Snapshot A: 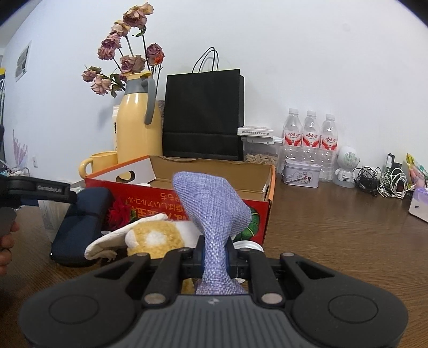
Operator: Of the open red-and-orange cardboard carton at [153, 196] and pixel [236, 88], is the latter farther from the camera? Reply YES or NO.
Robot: YES
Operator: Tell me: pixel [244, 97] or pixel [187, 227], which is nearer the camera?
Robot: pixel [187, 227]
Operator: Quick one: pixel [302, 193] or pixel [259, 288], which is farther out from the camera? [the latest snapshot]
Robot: pixel [302, 193]
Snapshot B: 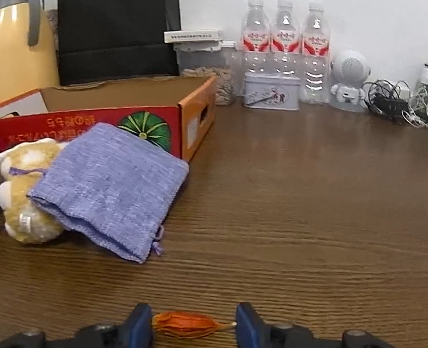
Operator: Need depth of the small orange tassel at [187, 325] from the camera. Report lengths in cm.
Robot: 14.9 cm
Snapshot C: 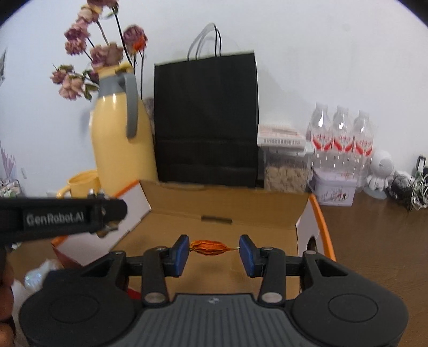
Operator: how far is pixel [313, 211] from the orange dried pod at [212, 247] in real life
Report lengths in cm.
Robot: 18.2 cm
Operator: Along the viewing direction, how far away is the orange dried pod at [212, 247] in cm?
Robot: 16.1 cm
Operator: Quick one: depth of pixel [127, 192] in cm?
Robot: 34.9 cm
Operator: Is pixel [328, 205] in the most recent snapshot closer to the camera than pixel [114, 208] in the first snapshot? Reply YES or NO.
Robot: NO
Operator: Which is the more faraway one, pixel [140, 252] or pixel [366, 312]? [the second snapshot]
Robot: pixel [140, 252]
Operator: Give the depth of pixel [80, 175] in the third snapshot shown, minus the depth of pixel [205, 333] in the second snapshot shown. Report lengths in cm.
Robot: 29.0 cm
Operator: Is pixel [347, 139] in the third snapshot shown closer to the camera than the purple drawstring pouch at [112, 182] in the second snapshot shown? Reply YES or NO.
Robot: NO
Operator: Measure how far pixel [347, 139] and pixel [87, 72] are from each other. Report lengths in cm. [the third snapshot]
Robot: 73.2 cm
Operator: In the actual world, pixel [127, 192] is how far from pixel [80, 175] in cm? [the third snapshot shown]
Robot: 22.0 cm
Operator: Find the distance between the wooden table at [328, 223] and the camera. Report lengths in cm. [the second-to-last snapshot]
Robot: 25.5 cm
